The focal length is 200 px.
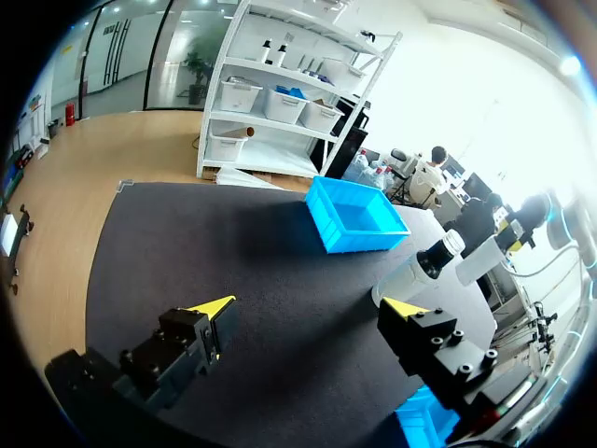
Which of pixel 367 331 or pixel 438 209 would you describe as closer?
pixel 367 331

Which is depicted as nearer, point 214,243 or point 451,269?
point 214,243

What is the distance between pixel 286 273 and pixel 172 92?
3.175m

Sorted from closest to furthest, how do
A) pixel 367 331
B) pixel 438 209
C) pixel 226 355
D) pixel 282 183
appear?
pixel 226 355 → pixel 367 331 → pixel 282 183 → pixel 438 209

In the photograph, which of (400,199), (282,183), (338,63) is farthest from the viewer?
(400,199)

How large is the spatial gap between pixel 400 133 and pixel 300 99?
66.11 inches

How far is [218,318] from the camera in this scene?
76 millimetres

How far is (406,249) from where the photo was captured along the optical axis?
20.80 inches

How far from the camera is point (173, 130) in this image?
175.4 cm

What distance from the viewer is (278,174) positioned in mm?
1800

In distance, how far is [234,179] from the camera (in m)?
1.410

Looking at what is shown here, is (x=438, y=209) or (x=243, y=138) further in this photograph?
(x=438, y=209)

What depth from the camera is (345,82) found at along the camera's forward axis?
120.4 centimetres

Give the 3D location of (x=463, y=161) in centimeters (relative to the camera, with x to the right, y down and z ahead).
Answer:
(252.5, -108.3, 230.4)

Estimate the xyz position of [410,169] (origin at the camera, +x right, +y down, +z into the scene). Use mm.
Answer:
(1492, -842, 2466)

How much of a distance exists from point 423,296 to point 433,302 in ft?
0.152

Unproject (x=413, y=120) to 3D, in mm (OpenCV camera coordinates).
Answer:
(1418, -1426, 2058)

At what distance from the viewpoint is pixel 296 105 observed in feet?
3.980

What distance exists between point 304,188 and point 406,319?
71.64 inches

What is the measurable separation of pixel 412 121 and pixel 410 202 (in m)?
1.116

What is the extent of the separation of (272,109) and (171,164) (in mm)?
1054

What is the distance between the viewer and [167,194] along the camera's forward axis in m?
0.317

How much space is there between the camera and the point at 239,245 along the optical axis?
0.319m
